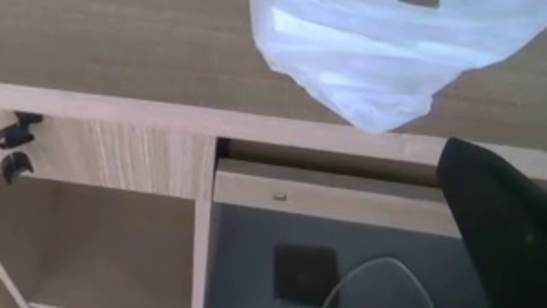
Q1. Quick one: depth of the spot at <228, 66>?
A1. 40.3 cm

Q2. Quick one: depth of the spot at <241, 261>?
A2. 104.0 cm

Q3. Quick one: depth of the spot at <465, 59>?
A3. 34.9 cm

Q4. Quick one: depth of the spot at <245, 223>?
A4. 108.4 cm

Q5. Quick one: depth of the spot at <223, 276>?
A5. 102.6 cm

